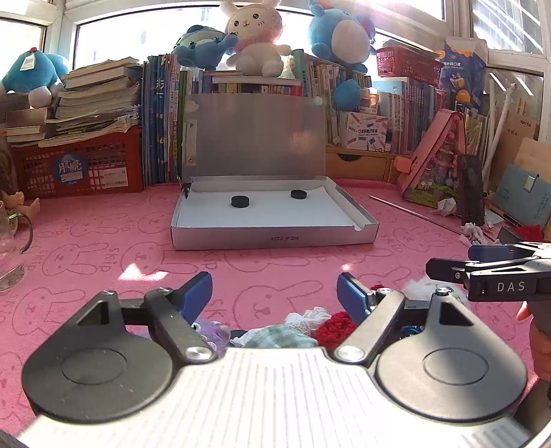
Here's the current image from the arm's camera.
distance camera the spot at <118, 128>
37.4cm.

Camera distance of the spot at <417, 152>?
57.6cm.

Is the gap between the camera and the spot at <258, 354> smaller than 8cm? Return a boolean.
True

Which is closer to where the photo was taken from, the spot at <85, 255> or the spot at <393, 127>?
The spot at <85, 255>.

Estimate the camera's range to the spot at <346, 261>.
33.2cm.

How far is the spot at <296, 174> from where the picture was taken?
56.1cm.

